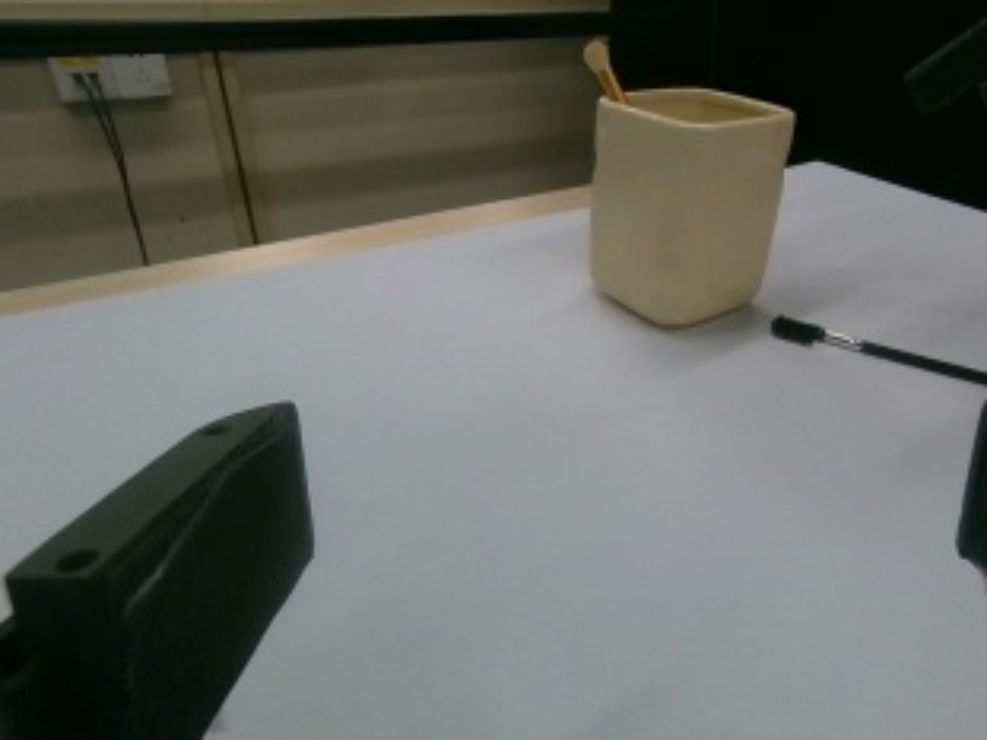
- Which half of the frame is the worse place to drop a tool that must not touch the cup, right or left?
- Right.
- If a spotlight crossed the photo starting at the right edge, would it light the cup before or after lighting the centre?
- Before.
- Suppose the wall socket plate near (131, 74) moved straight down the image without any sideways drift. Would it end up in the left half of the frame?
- Yes.
